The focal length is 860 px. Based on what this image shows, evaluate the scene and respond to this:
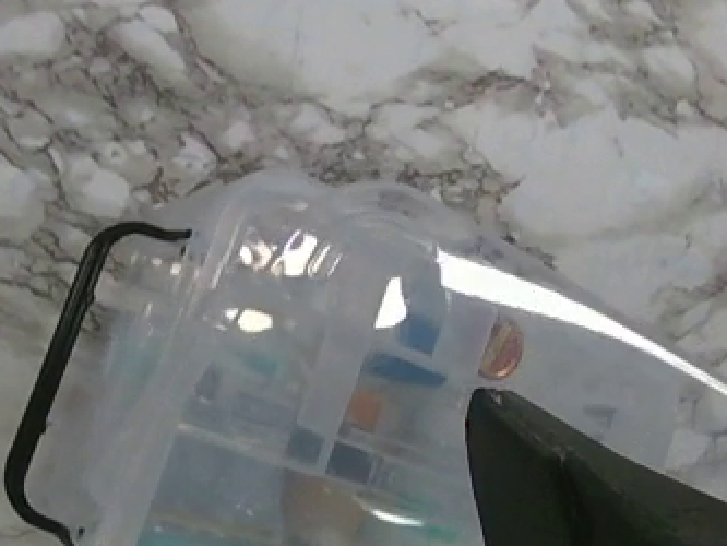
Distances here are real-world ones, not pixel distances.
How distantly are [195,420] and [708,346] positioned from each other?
1.304 feet

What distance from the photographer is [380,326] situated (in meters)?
0.294

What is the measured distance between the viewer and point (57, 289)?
35.1 cm

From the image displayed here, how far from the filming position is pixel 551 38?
48.5cm

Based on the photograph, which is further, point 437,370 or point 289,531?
point 437,370

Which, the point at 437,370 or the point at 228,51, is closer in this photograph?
the point at 437,370

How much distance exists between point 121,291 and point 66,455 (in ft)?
0.243

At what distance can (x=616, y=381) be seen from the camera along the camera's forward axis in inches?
13.61

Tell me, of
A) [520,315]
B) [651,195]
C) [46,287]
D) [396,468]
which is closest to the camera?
[396,468]

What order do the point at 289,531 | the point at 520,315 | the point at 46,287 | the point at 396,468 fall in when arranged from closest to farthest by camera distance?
1. the point at 289,531
2. the point at 396,468
3. the point at 520,315
4. the point at 46,287

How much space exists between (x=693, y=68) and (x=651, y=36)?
0.038 metres

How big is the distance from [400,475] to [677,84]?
1.130 feet

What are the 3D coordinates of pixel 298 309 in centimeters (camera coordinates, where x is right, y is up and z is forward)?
(-2.1, -1.2, 27.4)

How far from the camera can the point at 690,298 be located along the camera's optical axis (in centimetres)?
54.3

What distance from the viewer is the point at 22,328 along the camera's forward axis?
0.343 m

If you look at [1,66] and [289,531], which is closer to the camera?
[289,531]

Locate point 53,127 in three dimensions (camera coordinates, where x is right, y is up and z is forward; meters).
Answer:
(-0.130, 0.061, 0.349)

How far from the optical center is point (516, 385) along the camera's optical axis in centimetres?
32.6

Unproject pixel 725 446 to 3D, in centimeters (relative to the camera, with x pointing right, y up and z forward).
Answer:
(22.6, -11.0, 56.2)

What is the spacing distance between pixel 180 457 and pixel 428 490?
0.319 ft

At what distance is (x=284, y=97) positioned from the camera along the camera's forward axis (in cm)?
40.4

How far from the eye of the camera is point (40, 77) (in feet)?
1.136

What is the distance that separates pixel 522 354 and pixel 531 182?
0.175 meters
